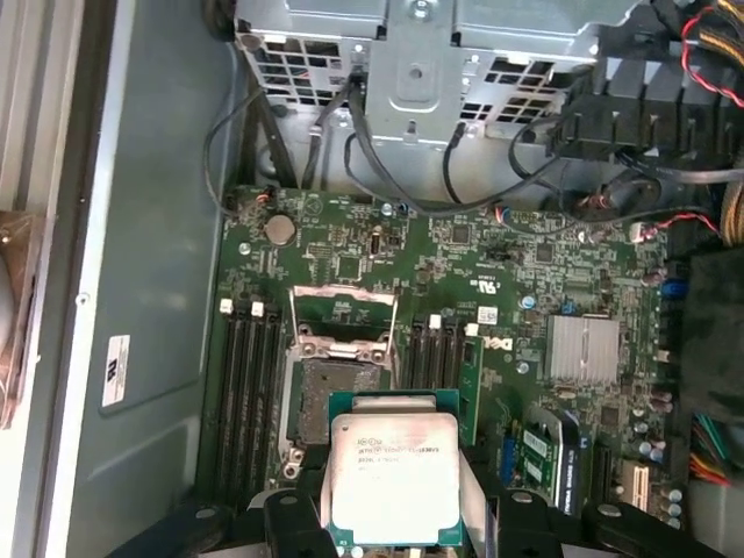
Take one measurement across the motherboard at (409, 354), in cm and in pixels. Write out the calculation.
Physical size ≈ 30.5 cm
Endpoints: (209, 346), (661, 365)
Size in the image = sqrt((661 - 209)^2 + (365 - 346)^2) = 452 px
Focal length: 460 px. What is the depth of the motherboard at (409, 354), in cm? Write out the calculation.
Distance from the camera = focal length * physical size / size in the image = 460 * 30.5 / 452 = 31.0 cm
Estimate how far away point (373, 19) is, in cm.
24.1
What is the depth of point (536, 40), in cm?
24.1
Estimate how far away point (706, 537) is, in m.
0.287
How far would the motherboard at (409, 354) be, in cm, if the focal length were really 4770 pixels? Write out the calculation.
Distance from the camera = focal length * physical size / size in the image = 4770 * 30.5 / 452 = 321.9 cm
